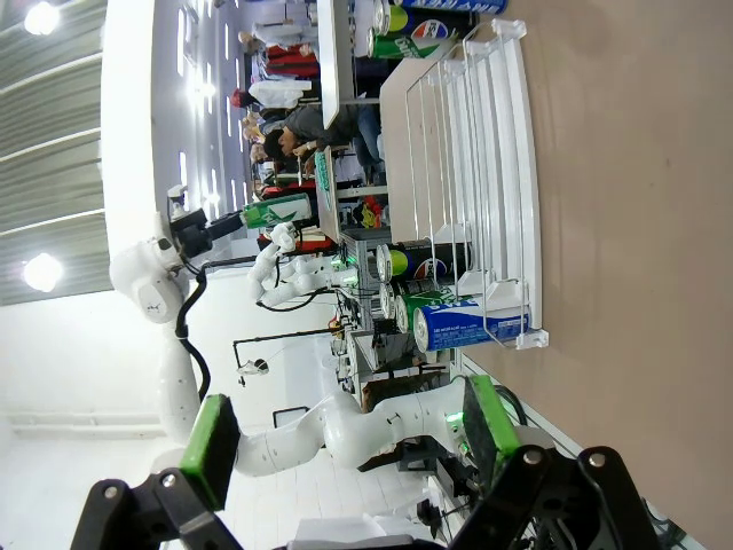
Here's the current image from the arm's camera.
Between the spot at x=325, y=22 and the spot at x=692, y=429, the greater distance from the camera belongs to the spot at x=325, y=22.
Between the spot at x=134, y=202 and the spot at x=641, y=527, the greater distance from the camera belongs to the spot at x=134, y=202.
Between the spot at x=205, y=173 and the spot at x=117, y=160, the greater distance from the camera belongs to the spot at x=205, y=173.
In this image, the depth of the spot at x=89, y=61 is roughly 384 cm.
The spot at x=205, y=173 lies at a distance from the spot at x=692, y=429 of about 679 cm.
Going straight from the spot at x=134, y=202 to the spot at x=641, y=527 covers 502 cm.
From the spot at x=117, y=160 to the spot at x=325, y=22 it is 338 cm.
